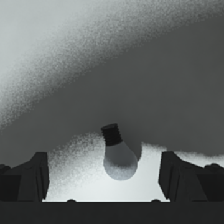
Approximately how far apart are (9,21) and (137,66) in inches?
4.60

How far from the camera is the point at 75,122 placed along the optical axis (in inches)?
7.25

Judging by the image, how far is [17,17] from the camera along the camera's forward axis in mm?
179

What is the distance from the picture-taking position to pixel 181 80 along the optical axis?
0.169 metres

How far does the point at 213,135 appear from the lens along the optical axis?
17.1 centimetres

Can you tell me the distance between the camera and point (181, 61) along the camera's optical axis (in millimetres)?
167

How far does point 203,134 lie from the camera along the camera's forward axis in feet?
0.563

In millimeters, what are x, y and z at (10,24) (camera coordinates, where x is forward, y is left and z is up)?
(181, 88, 76)

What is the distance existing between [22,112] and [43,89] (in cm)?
3.1

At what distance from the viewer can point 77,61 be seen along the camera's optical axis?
0.581 feet

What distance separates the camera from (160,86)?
17.1 cm

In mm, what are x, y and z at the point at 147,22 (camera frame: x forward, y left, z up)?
(166, -26, 66)

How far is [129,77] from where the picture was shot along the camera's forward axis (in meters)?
0.173

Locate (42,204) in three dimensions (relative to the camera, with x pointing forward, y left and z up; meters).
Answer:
(0.079, 0.026, -0.034)
